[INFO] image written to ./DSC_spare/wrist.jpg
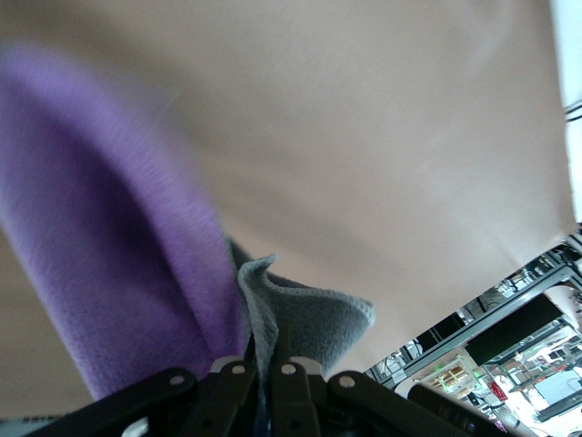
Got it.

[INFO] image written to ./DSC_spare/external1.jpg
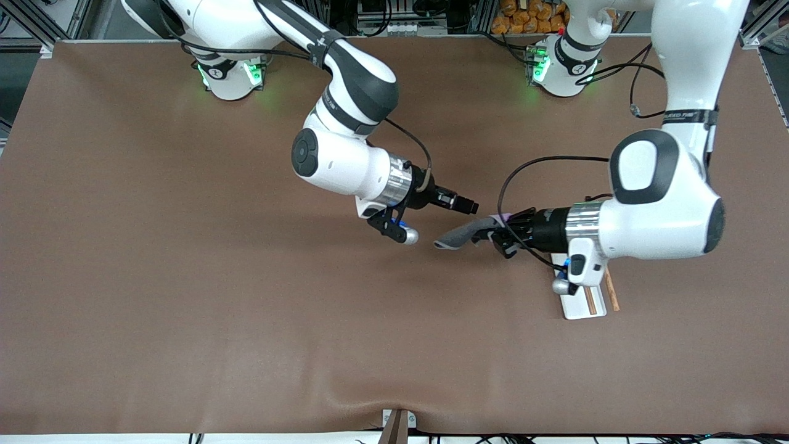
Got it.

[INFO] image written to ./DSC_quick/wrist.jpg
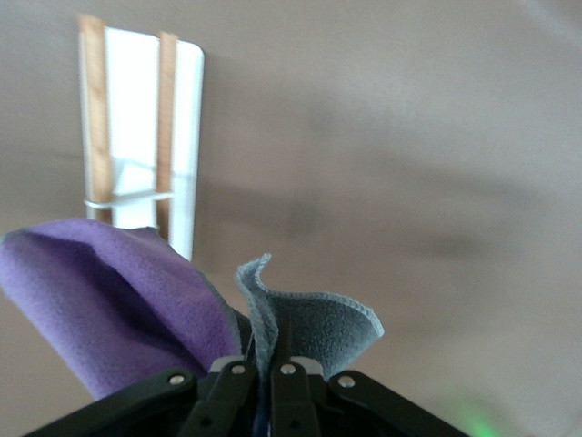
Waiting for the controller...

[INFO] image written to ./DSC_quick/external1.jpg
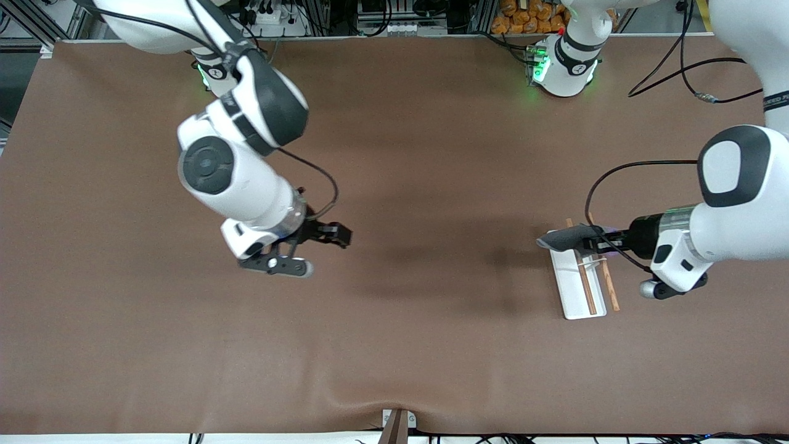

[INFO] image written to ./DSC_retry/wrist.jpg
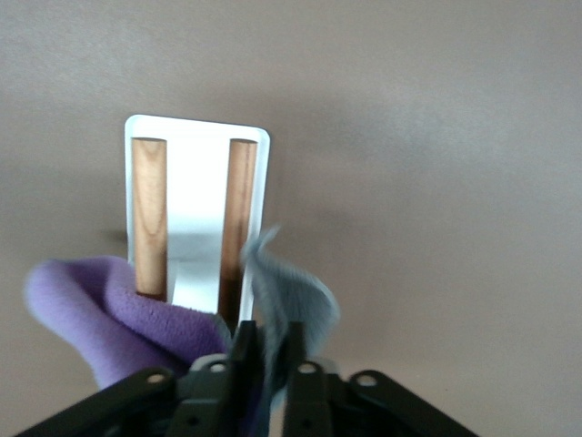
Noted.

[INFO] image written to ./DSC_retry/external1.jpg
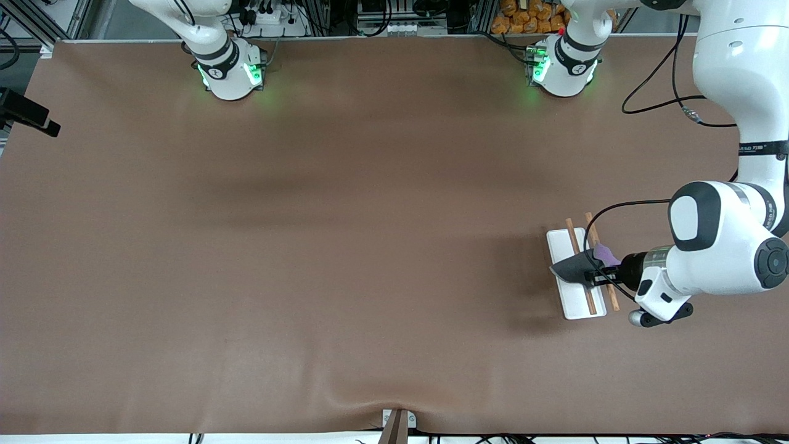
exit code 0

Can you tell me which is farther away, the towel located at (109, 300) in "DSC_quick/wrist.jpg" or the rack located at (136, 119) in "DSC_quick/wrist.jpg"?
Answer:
When the towel located at (109, 300) in "DSC_quick/wrist.jpg" and the rack located at (136, 119) in "DSC_quick/wrist.jpg" are compared by camera distance, the farther is the rack.
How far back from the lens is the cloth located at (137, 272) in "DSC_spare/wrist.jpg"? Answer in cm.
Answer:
The cloth located at (137, 272) in "DSC_spare/wrist.jpg" appears at a camera distance of 19.7 cm.
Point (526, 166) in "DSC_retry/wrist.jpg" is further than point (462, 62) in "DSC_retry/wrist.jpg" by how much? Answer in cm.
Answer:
The range offset of point (526, 166) in "DSC_retry/wrist.jpg" beyond point (462, 62) in "DSC_retry/wrist.jpg" is 4.8 cm.
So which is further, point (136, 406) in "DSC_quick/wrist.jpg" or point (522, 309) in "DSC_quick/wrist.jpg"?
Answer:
Of point (136, 406) in "DSC_quick/wrist.jpg" and point (522, 309) in "DSC_quick/wrist.jpg", the one sitting further away is point (522, 309) in "DSC_quick/wrist.jpg".
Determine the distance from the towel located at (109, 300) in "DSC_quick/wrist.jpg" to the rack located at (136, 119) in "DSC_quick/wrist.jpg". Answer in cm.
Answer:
Between the towel located at (109, 300) in "DSC_quick/wrist.jpg" and the rack located at (136, 119) in "DSC_quick/wrist.jpg", the distance is 23.4 cm.
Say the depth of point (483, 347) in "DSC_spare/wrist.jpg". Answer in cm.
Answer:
The camera sees point (483, 347) in "DSC_spare/wrist.jpg" at a depth of 175.3 cm.
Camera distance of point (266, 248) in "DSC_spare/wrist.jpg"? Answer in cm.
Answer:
The camera is separated from point (266, 248) in "DSC_spare/wrist.jpg" by 60.9 cm.
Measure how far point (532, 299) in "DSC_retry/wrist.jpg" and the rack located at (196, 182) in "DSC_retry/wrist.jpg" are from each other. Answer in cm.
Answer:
As the crow flies, point (532, 299) in "DSC_retry/wrist.jpg" to the rack located at (196, 182) in "DSC_retry/wrist.jpg" is 39.5 cm.
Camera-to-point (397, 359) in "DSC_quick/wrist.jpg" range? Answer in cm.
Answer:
Point (397, 359) in "DSC_quick/wrist.jpg" lies at roughly 60.2 cm from the camera.
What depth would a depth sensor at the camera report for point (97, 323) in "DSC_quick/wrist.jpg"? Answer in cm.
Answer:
From the look of it, point (97, 323) in "DSC_quick/wrist.jpg" is 15.5 cm from the camera.
